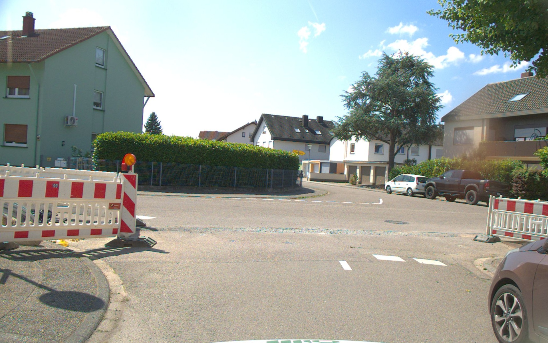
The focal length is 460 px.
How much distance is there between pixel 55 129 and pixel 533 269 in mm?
28301

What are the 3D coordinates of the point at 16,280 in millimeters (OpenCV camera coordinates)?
(-3064, 1247, 5395)

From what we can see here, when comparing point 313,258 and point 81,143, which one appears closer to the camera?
point 313,258

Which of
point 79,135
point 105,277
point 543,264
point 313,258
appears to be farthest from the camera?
point 79,135

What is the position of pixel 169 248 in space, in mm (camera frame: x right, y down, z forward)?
(-1910, 1333, 8046)

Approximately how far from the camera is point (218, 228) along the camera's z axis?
34.4 ft

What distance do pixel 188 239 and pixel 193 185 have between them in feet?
47.9

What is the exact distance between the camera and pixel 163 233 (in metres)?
9.40

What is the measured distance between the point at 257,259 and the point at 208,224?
12.5 feet

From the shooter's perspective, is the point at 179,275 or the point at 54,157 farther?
the point at 54,157

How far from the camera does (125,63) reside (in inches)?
1323

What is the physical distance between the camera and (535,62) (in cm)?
843

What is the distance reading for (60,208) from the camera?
1078 centimetres

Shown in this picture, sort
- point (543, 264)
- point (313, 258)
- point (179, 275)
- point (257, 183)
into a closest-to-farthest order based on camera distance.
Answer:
point (543, 264) → point (179, 275) → point (313, 258) → point (257, 183)

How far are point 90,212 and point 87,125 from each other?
21.6m

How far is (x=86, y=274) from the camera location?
19.8 feet

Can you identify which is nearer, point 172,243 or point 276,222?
point 172,243

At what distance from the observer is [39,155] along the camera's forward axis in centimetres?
2669

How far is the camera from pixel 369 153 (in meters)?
65.0

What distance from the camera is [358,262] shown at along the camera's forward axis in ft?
25.0

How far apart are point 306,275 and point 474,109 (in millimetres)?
40230

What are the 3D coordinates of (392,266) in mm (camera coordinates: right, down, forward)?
(1874, 1523, 7549)

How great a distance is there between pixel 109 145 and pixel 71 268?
1562 cm
